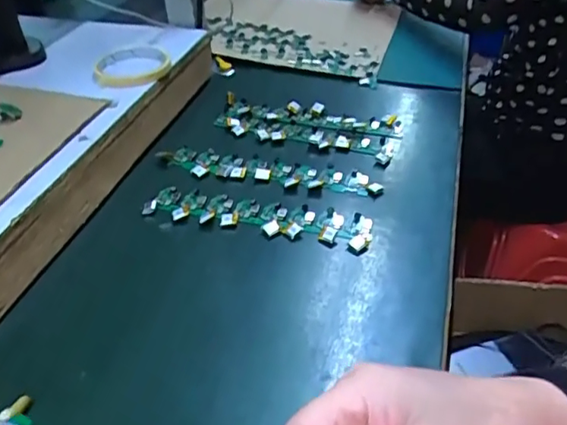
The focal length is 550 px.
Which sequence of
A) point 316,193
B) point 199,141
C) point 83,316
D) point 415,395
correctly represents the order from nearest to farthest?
1. point 415,395
2. point 83,316
3. point 316,193
4. point 199,141

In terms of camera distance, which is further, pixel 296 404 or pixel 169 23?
pixel 169 23

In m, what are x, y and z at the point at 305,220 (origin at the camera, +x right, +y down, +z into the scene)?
(0.021, 0.008, 0.535)

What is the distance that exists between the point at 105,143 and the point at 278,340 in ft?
0.889

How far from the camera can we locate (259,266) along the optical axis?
1.624ft

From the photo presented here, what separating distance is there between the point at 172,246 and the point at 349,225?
17.0 cm

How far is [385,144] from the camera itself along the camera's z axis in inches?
25.58

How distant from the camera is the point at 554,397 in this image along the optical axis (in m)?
0.246

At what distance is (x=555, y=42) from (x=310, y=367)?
63.6cm

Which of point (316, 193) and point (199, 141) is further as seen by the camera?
point (199, 141)

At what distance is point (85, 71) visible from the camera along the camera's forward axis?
25.75 inches

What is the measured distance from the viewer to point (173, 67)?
0.665m

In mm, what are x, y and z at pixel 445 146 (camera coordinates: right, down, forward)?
(189, -77, 639)

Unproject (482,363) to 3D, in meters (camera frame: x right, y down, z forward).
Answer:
(0.228, 0.173, 0.627)

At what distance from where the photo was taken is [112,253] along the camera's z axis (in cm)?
50.5

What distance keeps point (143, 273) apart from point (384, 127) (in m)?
0.350

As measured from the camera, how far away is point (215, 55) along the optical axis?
84.3 centimetres

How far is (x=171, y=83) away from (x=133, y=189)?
15.6 centimetres

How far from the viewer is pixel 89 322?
44.6 cm

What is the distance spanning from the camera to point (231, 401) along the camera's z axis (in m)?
0.386

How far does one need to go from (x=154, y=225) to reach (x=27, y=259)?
0.123 metres

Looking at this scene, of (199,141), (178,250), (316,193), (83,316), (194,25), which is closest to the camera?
(83,316)

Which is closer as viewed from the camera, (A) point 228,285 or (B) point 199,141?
(A) point 228,285
